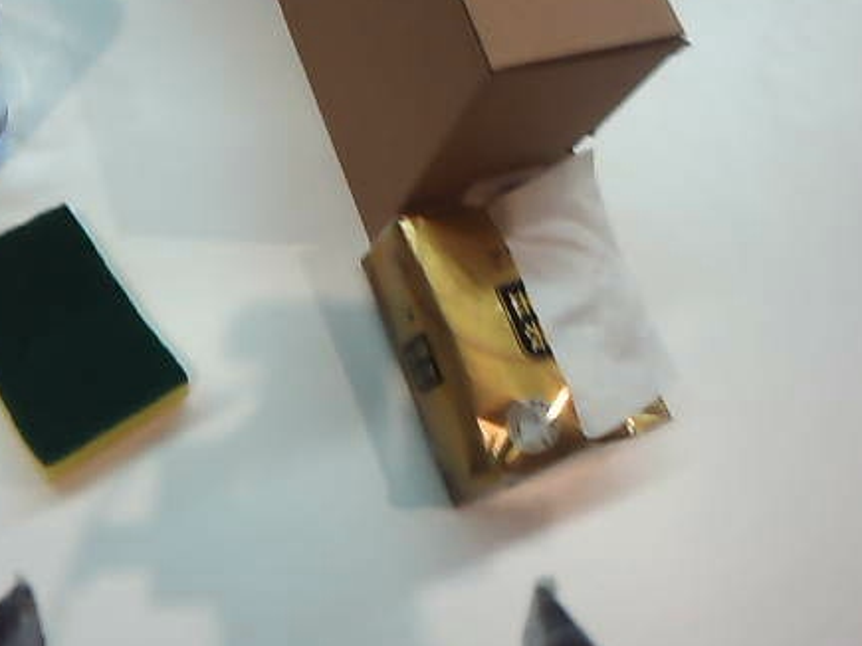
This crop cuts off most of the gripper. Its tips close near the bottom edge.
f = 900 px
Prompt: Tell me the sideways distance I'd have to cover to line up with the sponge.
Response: left: 12.1cm

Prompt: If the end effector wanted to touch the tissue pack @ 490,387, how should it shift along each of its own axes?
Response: right: 6.2cm, down: 16.6cm and forward: 26.1cm

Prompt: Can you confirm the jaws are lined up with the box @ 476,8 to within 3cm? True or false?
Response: false

